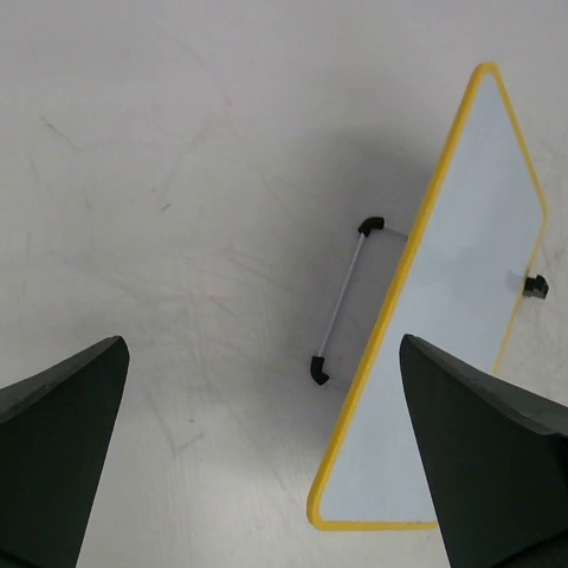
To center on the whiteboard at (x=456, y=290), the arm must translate right.
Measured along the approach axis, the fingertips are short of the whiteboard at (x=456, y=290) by 4.6 inches.
